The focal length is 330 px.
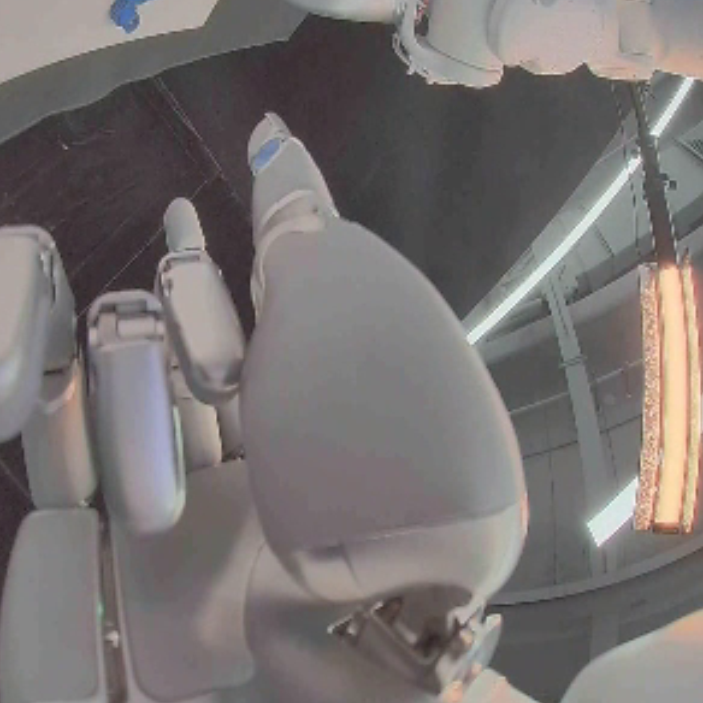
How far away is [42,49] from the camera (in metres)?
0.113

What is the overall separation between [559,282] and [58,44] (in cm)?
347.0

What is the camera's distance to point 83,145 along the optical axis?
0.556 meters

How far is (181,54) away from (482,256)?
1.168 metres

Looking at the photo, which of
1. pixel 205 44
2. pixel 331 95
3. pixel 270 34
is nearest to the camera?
pixel 205 44

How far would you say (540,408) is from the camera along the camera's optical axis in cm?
273.9

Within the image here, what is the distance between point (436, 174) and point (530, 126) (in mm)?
395

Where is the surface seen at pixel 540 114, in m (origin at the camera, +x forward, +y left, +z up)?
(0.953, -0.720, 0.622)

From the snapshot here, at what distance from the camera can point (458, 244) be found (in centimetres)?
117.6

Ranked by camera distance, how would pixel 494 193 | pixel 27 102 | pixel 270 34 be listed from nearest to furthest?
pixel 27 102, pixel 270 34, pixel 494 193

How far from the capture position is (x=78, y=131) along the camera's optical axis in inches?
21.24

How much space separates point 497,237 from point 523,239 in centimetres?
13.0

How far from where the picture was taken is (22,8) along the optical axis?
0.075 meters

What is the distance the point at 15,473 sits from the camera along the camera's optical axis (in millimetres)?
399

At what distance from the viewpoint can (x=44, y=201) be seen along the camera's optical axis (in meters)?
0.488

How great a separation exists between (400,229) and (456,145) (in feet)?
1.005

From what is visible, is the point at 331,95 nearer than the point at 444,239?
Yes

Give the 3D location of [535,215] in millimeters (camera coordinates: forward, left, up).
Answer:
(1159, -750, 386)

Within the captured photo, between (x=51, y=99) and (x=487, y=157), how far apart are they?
120.0 cm

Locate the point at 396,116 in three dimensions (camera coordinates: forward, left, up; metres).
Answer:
(0.923, -0.166, 0.585)

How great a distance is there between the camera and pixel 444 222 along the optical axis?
112.7cm

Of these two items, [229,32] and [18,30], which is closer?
[18,30]
